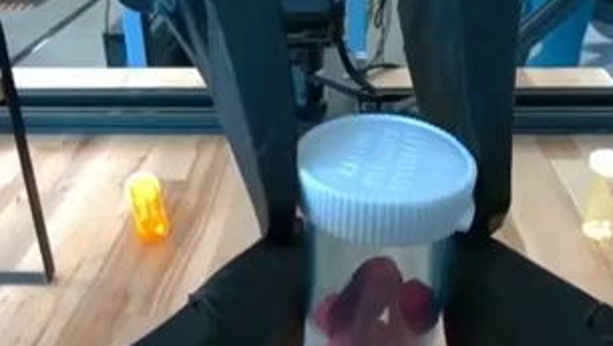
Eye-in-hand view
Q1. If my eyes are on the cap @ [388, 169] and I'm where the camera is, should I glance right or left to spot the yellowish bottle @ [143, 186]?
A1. left

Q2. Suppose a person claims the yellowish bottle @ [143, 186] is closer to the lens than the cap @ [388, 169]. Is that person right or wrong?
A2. wrong

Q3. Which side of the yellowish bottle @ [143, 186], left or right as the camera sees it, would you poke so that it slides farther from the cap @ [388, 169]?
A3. right

